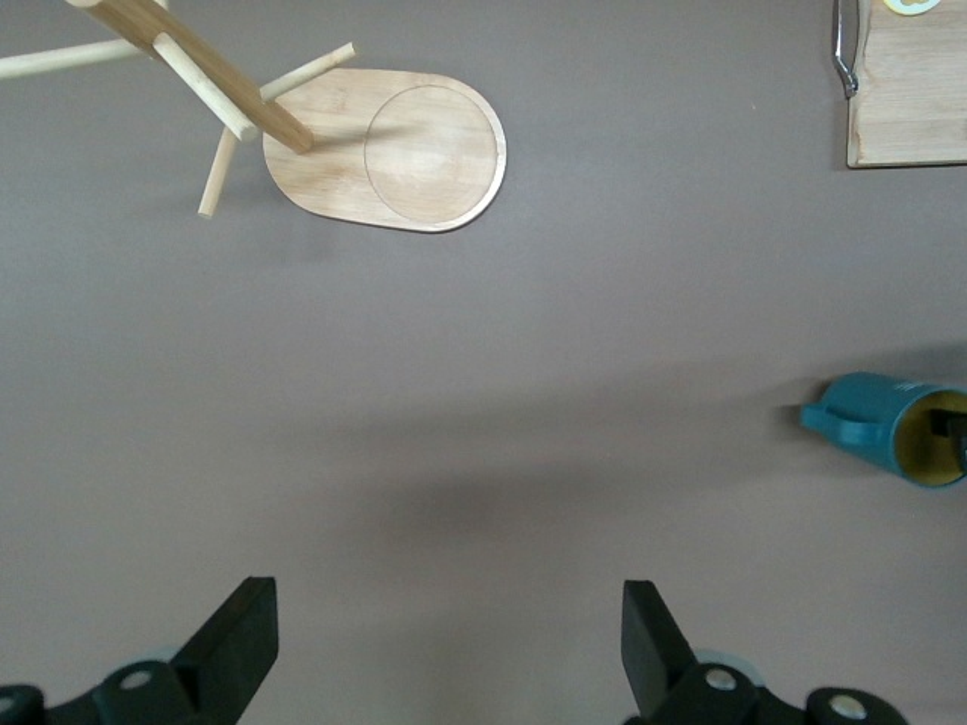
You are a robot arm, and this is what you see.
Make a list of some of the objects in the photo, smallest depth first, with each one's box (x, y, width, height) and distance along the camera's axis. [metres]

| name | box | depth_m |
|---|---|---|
| wooden tray | [848, 0, 119, 168] | 0.502 |
| wooden tray | [264, 69, 242, 164] | 0.520 |
| wooden mug tree | [0, 0, 506, 233] | 0.520 |

